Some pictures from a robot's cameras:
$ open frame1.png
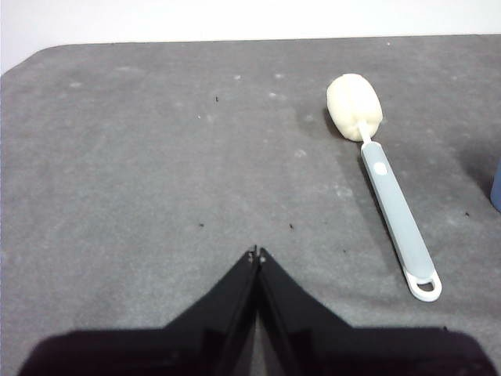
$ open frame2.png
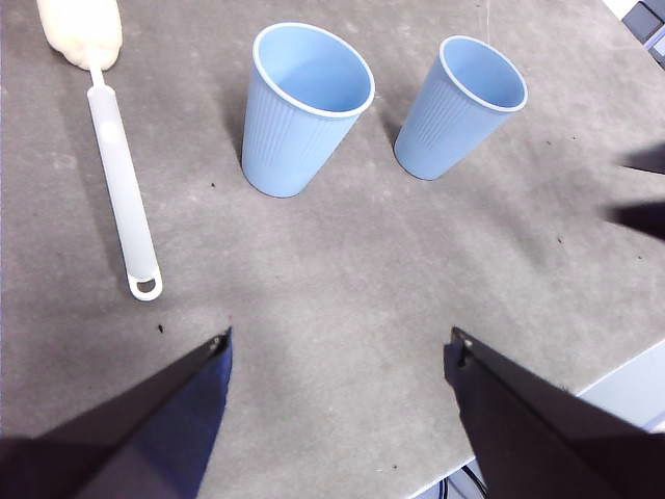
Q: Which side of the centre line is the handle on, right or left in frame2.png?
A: Left
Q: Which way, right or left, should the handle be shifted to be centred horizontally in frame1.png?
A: Left
